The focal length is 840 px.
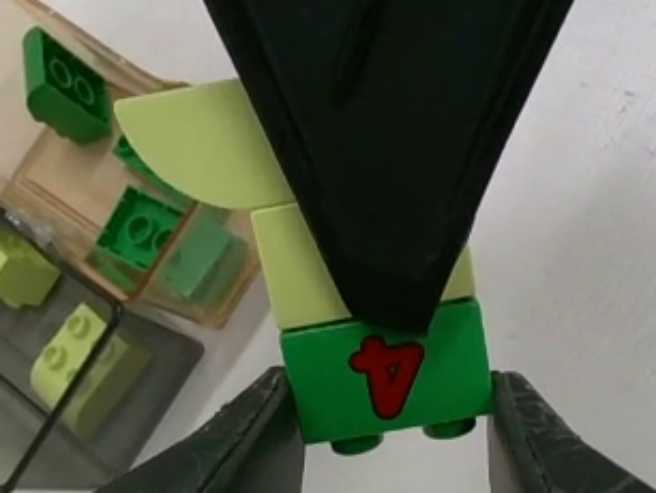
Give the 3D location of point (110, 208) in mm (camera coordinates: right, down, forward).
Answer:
(-100, -17, 405)

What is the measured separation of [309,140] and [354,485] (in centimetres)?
22.8

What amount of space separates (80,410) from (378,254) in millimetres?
223

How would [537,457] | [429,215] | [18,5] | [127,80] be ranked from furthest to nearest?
[127,80], [18,5], [429,215], [537,457]

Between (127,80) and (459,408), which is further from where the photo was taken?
(127,80)

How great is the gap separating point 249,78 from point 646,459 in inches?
8.87

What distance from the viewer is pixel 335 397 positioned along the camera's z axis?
0.429ft

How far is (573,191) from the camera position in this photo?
320mm

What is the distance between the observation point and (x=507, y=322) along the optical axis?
1.028ft

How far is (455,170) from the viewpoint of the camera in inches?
4.53

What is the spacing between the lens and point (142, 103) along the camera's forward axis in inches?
4.86

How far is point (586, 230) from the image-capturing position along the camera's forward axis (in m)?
0.313

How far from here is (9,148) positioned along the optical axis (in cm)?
42.7

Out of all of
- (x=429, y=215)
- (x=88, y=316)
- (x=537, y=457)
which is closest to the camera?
(x=537, y=457)

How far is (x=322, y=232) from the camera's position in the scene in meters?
0.119

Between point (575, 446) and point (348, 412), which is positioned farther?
point (348, 412)

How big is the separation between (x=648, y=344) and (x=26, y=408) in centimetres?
26.9

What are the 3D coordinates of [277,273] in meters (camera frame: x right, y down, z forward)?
(-0.007, 0.004, 0.128)

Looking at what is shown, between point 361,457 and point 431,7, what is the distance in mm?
239

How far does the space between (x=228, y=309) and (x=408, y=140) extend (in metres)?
0.253

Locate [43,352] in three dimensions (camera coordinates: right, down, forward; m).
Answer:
(-0.118, 0.045, 0.364)

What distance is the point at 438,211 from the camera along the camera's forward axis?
0.383 ft

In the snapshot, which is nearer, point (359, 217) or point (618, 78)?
point (359, 217)
